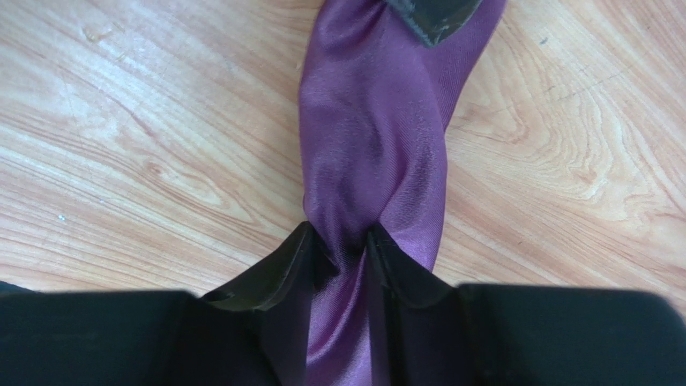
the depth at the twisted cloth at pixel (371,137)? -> about 0.133m
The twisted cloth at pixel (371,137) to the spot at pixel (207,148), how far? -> about 0.062m
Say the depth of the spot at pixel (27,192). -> about 0.126m
